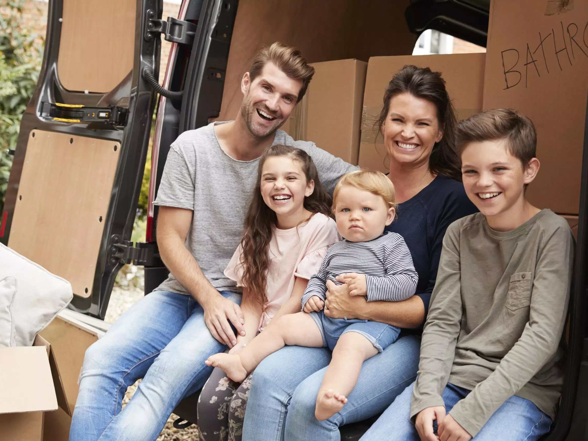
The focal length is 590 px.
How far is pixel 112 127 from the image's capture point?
2.55m

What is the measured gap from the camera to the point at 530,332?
1.43 m

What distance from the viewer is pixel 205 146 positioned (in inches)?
89.2

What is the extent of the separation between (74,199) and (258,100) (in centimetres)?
101

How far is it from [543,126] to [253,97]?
1.06 m

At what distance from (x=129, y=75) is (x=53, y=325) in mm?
1138

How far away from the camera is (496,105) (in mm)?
2177

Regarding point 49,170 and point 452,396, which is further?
point 49,170

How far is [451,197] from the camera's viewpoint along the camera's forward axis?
192cm

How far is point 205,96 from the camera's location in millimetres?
2487

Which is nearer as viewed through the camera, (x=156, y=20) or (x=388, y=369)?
(x=388, y=369)

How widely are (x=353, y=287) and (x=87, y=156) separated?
1479 mm

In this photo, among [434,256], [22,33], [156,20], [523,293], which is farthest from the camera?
[22,33]

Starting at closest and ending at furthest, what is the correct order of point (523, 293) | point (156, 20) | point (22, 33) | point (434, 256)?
point (523, 293), point (434, 256), point (156, 20), point (22, 33)

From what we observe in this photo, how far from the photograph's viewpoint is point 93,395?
1844mm

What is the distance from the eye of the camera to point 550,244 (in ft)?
4.83

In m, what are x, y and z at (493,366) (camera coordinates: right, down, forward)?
(0.51, 0.38, 1.50)

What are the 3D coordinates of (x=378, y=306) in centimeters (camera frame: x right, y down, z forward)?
(25, 26, 176)

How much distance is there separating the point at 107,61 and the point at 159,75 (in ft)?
0.95

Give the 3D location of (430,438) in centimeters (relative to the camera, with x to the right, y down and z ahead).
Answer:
(33, 53, 142)

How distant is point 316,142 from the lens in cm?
277

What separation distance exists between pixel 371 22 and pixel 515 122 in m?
2.21
